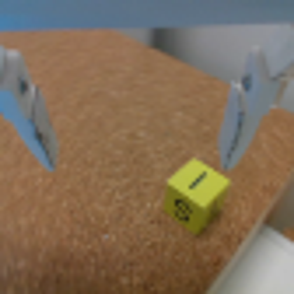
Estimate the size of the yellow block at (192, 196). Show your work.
True size ≈ 4.4 cm
Edge pixels: (176, 219), (211, 171)
Apparent size = √((211 − 176)² + (219 − 171)²) = 59 px
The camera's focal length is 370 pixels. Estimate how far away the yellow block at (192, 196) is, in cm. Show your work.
Depth = focal length × true size / apparent size = 370 × 4.4 / 59 = 27.6 cm
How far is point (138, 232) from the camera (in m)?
0.28
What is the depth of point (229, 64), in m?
0.65
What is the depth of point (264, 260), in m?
0.38
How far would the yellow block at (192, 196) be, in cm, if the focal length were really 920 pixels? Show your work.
Depth = focal length × true size / apparent size = 920 × 4.4 / 59 = 68.6 cm
